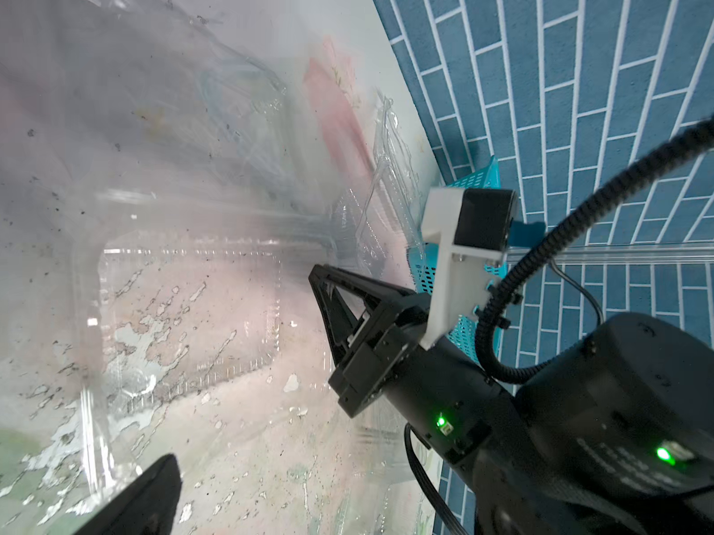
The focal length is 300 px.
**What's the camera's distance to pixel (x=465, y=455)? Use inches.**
Roughly 6.3 inches.

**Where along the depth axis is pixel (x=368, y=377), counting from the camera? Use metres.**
0.167 metres from the camera.

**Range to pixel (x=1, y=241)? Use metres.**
It's about 0.128 metres away.

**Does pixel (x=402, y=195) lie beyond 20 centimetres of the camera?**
Yep.

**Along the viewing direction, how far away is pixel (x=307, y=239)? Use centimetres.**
Depth: 31.0 centimetres.

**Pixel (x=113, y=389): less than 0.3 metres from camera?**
Yep.

